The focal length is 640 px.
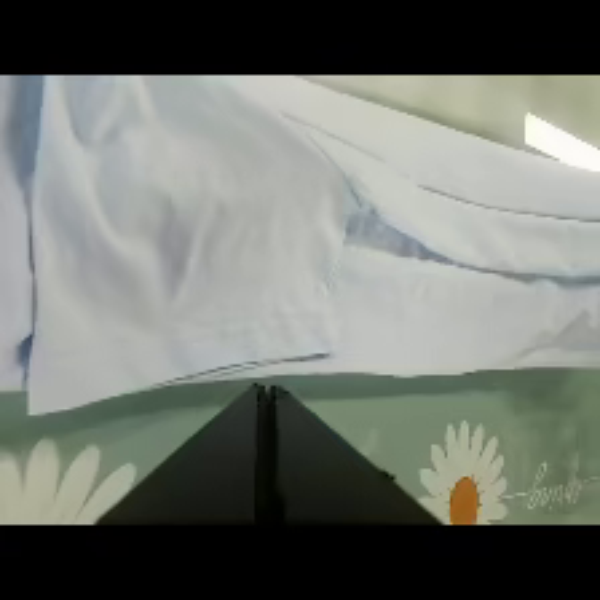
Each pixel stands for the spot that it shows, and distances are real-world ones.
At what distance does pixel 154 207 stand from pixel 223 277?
52 mm

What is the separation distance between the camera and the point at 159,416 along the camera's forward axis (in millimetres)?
310

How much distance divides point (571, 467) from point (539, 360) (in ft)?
0.36

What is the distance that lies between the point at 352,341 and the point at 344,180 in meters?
0.10

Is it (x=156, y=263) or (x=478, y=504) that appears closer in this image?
(x=156, y=263)

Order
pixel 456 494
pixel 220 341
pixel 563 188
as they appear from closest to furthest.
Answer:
1. pixel 220 341
2. pixel 456 494
3. pixel 563 188

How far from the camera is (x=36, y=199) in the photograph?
0.900 ft

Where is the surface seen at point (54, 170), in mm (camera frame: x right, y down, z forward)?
(-98, -61, 280)

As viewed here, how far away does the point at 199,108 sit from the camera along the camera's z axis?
0.33 m

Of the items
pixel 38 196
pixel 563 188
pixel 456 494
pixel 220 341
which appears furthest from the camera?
pixel 563 188

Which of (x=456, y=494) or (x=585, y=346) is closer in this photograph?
(x=456, y=494)

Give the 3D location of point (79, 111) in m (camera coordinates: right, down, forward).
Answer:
(-0.090, -0.089, 0.287)

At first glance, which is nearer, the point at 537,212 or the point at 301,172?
the point at 301,172

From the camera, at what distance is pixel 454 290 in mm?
473

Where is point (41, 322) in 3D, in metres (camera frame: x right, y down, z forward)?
(-0.102, 0.005, 0.275)

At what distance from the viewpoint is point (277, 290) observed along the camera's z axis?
0.36 meters

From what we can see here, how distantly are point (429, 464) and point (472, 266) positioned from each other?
15.3 cm

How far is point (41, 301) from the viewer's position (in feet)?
0.90

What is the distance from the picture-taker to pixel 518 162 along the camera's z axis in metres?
0.53

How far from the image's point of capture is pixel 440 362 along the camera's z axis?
1.511 ft

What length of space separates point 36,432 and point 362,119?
0.895 ft

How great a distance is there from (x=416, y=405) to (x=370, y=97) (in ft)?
0.68

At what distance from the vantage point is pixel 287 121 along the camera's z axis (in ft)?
1.21
